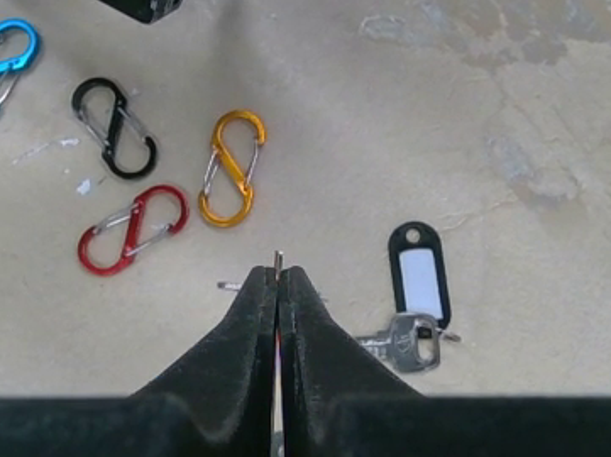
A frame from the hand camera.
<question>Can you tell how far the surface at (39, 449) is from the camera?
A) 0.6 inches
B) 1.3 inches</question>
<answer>B)</answer>
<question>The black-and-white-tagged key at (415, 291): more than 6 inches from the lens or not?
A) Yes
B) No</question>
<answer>A)</answer>
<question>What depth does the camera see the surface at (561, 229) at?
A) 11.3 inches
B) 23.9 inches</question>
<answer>A)</answer>
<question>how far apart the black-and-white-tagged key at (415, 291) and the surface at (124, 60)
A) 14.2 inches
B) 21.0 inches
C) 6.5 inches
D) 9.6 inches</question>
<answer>C)</answer>
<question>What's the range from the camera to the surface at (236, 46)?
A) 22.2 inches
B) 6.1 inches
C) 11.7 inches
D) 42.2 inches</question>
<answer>C)</answer>
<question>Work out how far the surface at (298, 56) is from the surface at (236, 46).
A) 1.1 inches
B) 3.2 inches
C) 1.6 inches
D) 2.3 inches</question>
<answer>A)</answer>
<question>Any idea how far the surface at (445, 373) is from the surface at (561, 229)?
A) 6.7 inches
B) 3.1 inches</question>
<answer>B)</answer>
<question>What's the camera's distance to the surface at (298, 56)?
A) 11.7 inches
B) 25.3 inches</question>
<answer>A)</answer>
